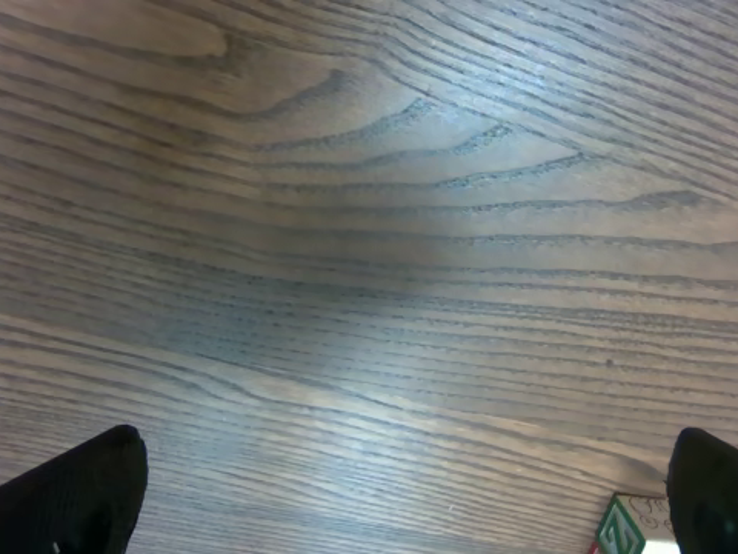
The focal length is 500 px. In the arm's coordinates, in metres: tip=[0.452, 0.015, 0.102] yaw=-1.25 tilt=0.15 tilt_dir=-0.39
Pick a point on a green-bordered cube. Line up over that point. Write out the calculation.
Green-bordered cube: at (635, 525)
Where the gripper would land: (370, 271)
Offset right in the picture ≈ 0.125 m
Offset up in the picture ≈ -0.126 m
Picture right, in the arm's axes = (cos(yaw), sin(yaw)) = (cos(-1.25), sin(-1.25)) = (0.315, -0.949)
Picture up, in the arm's axes = (-sin(yaw), cos(yaw)) = (0.949, 0.315)
Move = offset right · picture right + offset up · picture up = 0.125 · (0.315, -0.949) + (-0.126) · (0.949, 0.315) = (-0.080, -0.158) m
New position = tip + move = (0.452, 0.015) + (-0.080, -0.158) = (0.372, -0.143) m
Distance to move = √((-0.080)² + (-0.158)²) = 0.177 m
Lined up before the move (within 0.02 m)? 0.177 ≥ 0.02, so no
